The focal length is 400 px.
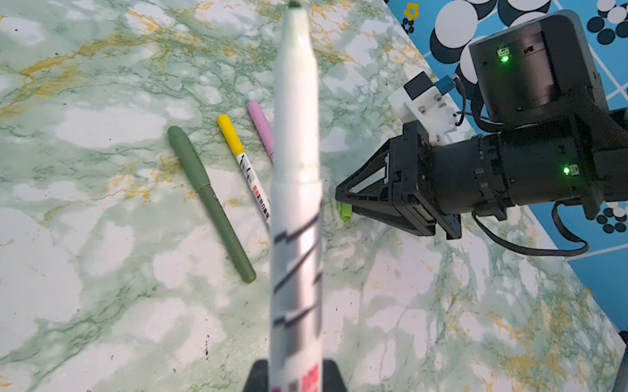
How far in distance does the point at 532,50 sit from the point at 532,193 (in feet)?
0.31

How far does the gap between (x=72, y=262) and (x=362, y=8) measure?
57.0 cm

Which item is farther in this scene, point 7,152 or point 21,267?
point 7,152

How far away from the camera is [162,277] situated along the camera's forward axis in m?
0.29

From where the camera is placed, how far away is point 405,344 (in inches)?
15.15

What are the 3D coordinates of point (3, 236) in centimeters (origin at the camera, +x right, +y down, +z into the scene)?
(-19.3, 2.2, 24.1)

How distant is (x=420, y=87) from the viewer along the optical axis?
39.0 centimetres

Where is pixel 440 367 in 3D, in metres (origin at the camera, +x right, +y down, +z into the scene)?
(0.116, 0.145, 0.397)

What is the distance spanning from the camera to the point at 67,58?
315mm

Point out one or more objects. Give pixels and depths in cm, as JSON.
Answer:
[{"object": "white pen", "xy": [295, 166], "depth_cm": 7.0}]

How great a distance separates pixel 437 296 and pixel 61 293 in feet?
1.13

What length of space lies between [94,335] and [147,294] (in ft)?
0.13

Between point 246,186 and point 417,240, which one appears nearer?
point 246,186

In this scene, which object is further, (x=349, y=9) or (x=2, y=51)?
(x=349, y=9)

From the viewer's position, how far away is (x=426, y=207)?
13.02 inches

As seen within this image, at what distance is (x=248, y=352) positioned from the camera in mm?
299

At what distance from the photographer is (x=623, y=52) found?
0.57 m

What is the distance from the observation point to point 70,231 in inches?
10.40
